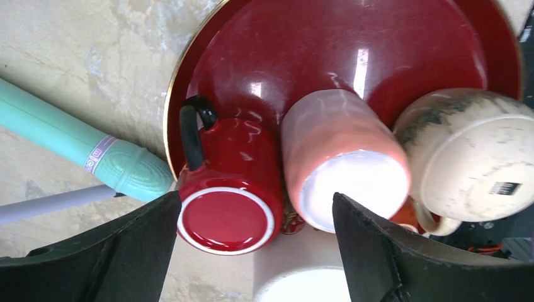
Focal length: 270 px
If this image were spun half a turn, would the gripper appear left of the black handle? Answer: yes
Suppose this photo were printed on window glass so it reads correctly from indoors. Seen from indoors, is the white mug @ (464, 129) to the left or right of the black handle? Answer: right
If x were measured rightward from the left edge, which of the white mug and the image centre would have the higher x, the centre or the object? Answer: the object
